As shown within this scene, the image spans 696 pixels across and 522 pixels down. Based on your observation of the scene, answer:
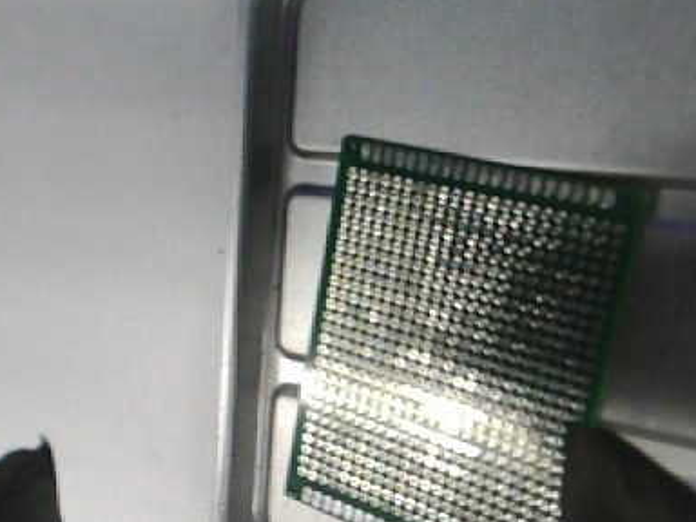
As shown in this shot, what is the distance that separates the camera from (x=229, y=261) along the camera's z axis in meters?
0.19

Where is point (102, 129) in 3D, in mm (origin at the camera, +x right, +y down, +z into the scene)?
(-61, -32, 218)

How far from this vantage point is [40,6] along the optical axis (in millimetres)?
224

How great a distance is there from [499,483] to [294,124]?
0.274 ft

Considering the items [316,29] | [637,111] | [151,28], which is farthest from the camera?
[151,28]

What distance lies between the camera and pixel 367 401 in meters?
0.18

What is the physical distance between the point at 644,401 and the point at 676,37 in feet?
0.20

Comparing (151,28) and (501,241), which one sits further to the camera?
(151,28)

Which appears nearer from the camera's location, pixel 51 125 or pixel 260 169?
pixel 260 169

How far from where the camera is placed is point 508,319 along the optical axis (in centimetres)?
16.9

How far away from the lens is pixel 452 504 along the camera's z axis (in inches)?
6.98

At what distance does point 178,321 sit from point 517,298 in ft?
0.28

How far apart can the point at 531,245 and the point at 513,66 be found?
0.03m

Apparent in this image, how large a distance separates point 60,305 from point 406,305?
10.0 cm

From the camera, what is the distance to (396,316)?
0.18 metres

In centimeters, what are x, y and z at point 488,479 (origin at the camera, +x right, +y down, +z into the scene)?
(2.7, 4.2, 17.4)

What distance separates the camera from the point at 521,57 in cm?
16.6

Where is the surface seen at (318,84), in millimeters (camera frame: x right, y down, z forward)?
(-6, -37, 186)

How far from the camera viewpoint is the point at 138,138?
212 mm

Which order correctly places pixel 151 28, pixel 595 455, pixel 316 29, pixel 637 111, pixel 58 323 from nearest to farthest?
pixel 595 455 → pixel 637 111 → pixel 316 29 → pixel 151 28 → pixel 58 323

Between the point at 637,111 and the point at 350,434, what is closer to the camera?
the point at 637,111

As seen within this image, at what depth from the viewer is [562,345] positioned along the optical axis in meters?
0.17

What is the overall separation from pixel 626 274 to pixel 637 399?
22 mm
